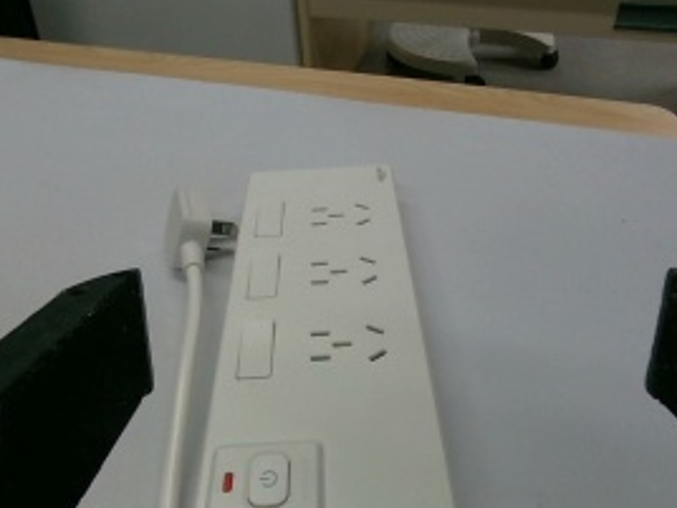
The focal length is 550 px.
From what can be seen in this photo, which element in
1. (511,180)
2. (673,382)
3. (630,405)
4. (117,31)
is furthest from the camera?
(117,31)

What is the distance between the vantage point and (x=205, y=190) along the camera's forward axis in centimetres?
35.7

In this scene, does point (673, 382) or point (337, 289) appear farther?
point (337, 289)

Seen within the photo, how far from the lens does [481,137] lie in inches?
15.45

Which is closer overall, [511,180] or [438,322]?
[438,322]

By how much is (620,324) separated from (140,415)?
0.222 m

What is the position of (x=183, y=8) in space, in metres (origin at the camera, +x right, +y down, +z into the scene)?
(-0.410, -0.648, 1.451)

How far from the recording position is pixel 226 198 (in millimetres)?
349

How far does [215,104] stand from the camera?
0.450 meters

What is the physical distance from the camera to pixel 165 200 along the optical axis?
0.351 m

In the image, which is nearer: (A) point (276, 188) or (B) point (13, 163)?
(A) point (276, 188)

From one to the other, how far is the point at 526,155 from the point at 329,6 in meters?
1.219

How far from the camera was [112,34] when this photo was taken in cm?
151.6

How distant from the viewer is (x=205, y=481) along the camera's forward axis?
0.184 metres

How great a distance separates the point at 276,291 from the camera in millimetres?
251

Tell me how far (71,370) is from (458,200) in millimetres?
289

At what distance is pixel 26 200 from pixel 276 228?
18.8 centimetres

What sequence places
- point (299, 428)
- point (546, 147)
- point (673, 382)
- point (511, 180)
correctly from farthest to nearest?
point (546, 147) > point (511, 180) > point (299, 428) > point (673, 382)

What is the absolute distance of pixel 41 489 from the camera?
67mm

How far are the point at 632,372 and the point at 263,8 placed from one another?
141.6 cm

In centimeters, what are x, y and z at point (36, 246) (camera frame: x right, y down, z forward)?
(-17.7, -0.4, 32.4)

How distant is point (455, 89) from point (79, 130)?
318 mm

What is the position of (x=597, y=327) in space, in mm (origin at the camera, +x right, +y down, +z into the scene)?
(123, 35, 257)
